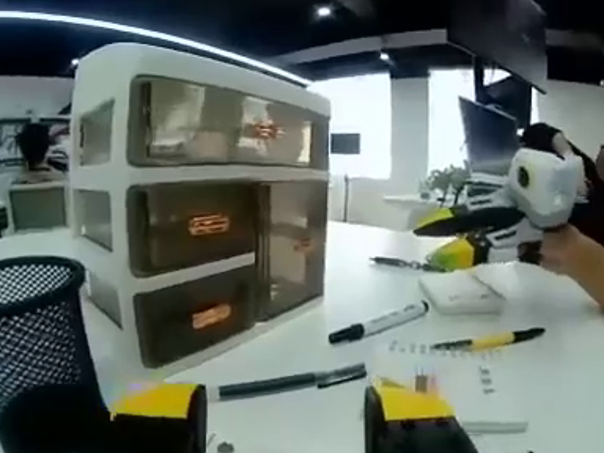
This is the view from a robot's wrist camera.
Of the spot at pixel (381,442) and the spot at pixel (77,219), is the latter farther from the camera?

yes

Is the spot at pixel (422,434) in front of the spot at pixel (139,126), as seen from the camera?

yes

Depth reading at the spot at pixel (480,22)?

69.4 centimeters

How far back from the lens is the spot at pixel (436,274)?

47.5 centimeters

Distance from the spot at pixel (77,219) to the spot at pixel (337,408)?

27.4 centimeters

